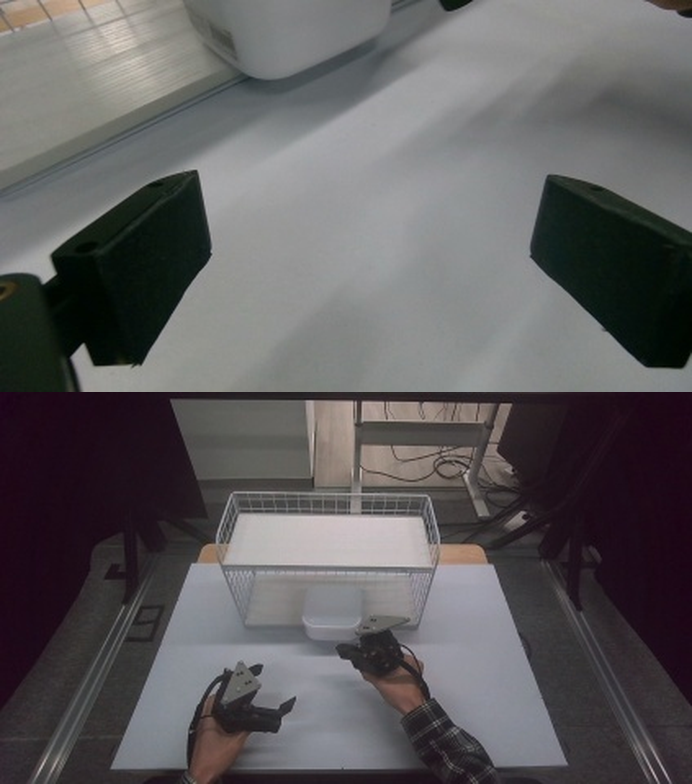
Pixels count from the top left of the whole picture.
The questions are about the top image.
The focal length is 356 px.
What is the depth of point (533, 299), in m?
0.147
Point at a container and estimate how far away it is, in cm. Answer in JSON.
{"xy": [284, 31], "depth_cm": 19.2}
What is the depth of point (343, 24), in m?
0.217
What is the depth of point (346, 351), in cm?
13.5
